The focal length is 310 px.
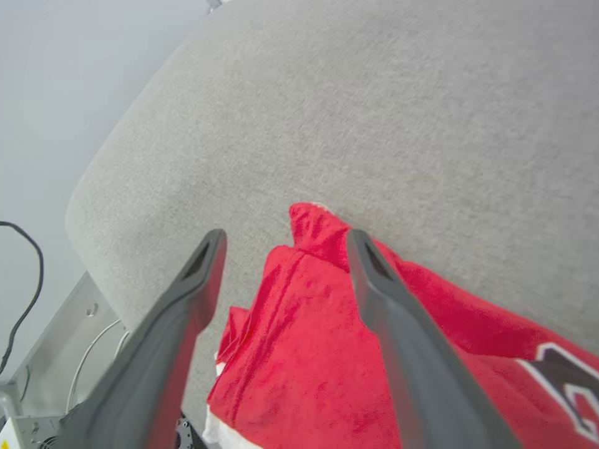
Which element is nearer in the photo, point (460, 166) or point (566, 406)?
point (566, 406)

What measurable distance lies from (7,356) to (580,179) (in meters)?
1.217

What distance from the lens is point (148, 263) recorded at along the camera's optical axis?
30.3 centimetres

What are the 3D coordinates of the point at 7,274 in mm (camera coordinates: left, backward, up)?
(735, -706, -127)

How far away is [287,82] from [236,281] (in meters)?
0.212

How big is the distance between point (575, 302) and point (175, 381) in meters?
0.182

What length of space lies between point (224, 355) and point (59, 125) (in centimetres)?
75.5

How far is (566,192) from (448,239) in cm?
6.6

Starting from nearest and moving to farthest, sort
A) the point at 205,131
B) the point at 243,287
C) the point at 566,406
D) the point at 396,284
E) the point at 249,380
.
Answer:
1. the point at 396,284
2. the point at 566,406
3. the point at 249,380
4. the point at 243,287
5. the point at 205,131

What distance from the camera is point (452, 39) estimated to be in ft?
0.834

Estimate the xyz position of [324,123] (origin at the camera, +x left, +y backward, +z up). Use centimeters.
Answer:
(-2.2, -26.9, 8.9)

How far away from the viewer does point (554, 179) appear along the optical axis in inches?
6.97

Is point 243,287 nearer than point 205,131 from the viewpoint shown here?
Yes

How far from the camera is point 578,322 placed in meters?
0.147

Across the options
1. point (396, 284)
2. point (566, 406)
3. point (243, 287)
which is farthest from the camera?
point (243, 287)

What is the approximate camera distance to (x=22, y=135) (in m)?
0.617

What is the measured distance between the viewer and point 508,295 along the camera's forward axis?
163mm

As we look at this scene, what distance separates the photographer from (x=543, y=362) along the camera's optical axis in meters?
0.138

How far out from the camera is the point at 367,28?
1.008ft

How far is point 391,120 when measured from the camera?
24.1 cm

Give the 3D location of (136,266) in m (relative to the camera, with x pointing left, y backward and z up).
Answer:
(0.171, -0.312, -0.044)

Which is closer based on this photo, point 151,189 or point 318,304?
point 318,304

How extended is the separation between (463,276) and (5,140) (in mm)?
866
